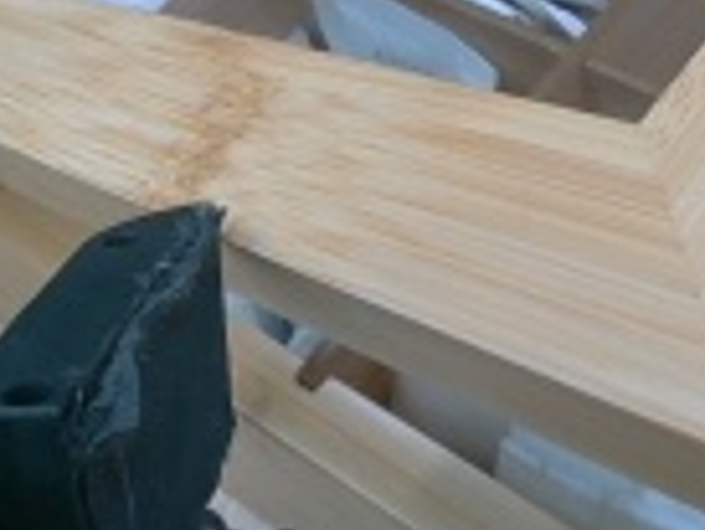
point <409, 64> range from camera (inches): 8.1
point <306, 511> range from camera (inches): 7.5
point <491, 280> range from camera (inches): 3.7
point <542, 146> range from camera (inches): 4.0
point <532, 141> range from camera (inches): 4.0
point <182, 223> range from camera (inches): 4.0
